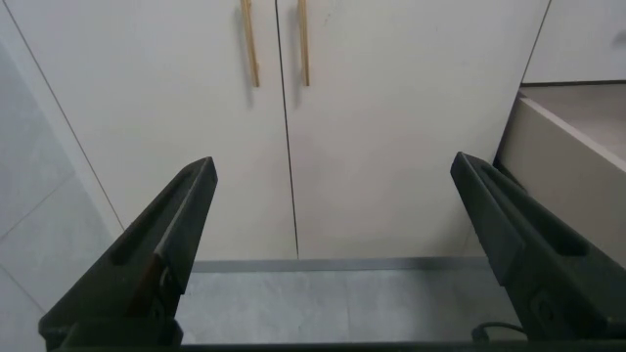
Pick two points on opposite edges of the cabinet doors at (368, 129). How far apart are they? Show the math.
Actual span ≈ 36.6 cm
Edge pixels: (289, 129), (502, 129)
Span in the image = 502 - 289 = 213 px
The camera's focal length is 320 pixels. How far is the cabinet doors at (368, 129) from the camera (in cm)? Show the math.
Depth = focal length × actual span / span in the image = 320 × 36.6 / 213 = 55.0 cm
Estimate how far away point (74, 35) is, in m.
0.461
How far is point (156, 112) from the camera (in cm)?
52.9
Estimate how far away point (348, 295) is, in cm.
77.4
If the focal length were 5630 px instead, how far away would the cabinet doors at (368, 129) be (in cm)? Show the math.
Depth = focal length × actual span / span in the image = 5630 × 36.6 / 213 = 967.4 cm
